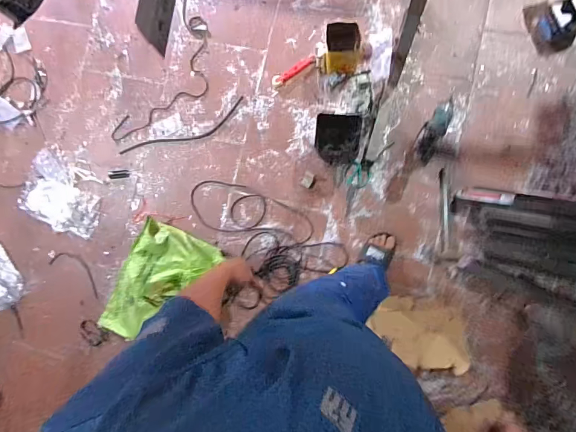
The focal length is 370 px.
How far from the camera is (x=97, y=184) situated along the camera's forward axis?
1.55 m

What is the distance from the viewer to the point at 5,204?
158.2 centimetres

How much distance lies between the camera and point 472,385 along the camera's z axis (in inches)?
51.22

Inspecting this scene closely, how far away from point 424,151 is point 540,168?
40.6cm

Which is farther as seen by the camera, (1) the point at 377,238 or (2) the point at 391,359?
(1) the point at 377,238

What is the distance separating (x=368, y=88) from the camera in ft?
4.72

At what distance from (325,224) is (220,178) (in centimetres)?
45.7

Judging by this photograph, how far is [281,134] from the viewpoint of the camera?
1471 millimetres

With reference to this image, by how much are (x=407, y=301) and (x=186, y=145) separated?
1.05 metres

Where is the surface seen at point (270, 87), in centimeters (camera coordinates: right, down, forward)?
(-6.9, -51.2, 148.5)

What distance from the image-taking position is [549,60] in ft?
4.42

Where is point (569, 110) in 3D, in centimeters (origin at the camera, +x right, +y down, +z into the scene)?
(99.6, -37.6, 131.9)

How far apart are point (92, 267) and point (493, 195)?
1.56 metres

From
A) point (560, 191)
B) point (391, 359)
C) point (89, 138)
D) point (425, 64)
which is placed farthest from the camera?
point (89, 138)

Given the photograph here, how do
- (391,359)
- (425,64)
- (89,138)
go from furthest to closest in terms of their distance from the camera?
1. (89,138)
2. (425,64)
3. (391,359)

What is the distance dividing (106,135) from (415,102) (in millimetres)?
1264

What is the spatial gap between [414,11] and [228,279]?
83.5 cm

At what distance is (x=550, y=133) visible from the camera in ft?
4.31

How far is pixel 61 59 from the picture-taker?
1.67 m

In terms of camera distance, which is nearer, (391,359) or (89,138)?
(391,359)

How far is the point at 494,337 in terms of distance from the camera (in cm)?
130.6

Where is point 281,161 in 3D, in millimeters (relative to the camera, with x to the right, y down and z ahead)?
(-27, -213, 1453)
